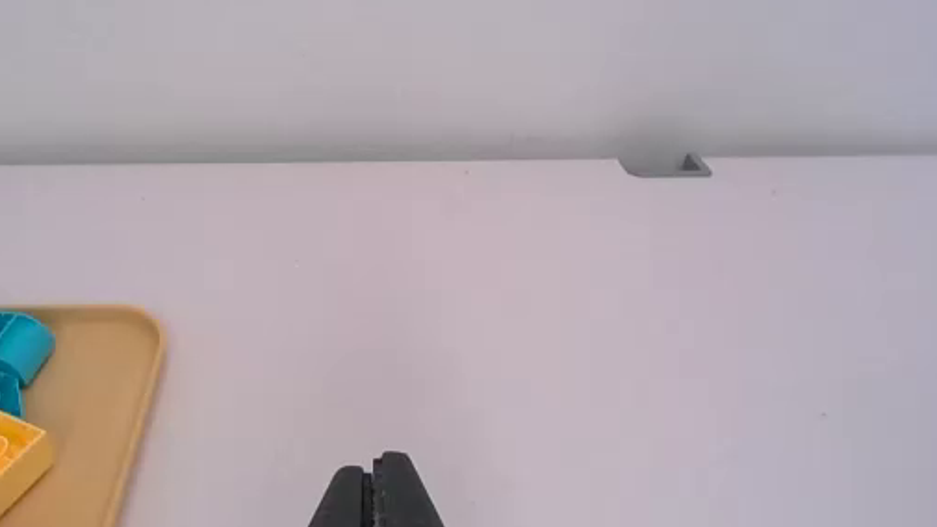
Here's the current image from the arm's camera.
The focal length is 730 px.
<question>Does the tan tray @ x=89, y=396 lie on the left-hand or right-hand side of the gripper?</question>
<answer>left</answer>
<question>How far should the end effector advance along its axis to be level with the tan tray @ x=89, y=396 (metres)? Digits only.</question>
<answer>0.213</answer>
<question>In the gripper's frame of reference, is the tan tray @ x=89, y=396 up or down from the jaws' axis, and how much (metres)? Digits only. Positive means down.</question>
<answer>0.152</answer>
